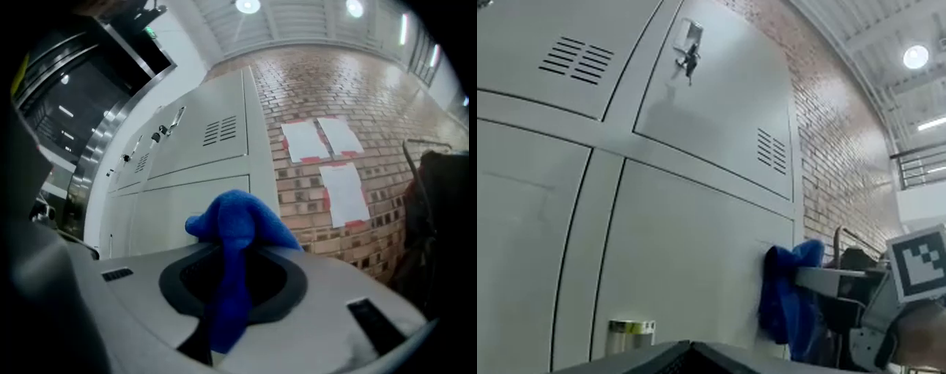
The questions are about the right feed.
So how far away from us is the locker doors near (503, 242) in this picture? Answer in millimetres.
The locker doors near (503, 242) appears at a camera distance of 109 millimetres.
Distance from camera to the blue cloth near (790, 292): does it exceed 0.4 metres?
no
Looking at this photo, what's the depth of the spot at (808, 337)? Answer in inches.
Seen from the camera, the spot at (808, 337) lies at a depth of 8.6 inches.
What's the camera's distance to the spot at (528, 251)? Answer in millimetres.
Along the camera's viewing axis, the spot at (528, 251) is 118 millimetres out.
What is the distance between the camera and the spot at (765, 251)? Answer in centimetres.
The z-distance from the camera to the spot at (765, 251) is 26.0 centimetres.
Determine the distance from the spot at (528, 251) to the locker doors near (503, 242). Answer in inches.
Measured in 3D, the distance from the spot at (528, 251) to the locker doors near (503, 242) is 0.8 inches.
